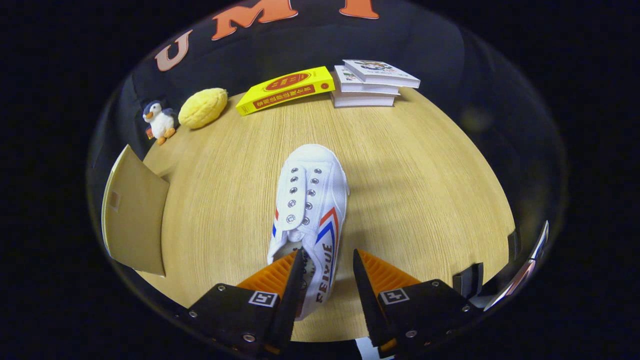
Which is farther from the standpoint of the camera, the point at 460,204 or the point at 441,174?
the point at 441,174

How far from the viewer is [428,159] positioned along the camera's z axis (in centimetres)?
25.3

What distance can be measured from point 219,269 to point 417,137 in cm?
44.2

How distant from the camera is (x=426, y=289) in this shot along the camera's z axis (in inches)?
2.41

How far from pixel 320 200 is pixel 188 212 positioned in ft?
0.863

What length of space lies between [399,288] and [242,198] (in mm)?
245

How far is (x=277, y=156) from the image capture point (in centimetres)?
27.5

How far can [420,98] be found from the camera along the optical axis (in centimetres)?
39.0

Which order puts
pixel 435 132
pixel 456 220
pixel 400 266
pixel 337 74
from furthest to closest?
pixel 337 74 > pixel 435 132 > pixel 456 220 > pixel 400 266

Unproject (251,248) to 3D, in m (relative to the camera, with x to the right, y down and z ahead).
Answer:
(-0.101, 0.097, 0.194)

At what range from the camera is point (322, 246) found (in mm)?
142

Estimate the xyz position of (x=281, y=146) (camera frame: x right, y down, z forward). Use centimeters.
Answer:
(-8.1, -8.4, 28.7)

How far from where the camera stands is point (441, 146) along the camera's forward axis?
268mm

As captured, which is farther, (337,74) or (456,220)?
(337,74)

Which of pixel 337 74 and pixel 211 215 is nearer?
pixel 211 215

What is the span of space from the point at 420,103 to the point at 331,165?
1.340ft

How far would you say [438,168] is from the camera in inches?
9.52

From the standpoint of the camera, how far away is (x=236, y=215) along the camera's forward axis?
22.1 cm

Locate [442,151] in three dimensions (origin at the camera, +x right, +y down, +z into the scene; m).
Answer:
(0.234, -0.081, 0.262)

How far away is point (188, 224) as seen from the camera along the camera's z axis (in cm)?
21.4

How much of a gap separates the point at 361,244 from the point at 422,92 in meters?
0.702

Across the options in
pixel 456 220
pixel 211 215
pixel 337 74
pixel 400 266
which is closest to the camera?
pixel 400 266

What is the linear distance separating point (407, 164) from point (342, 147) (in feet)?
0.383
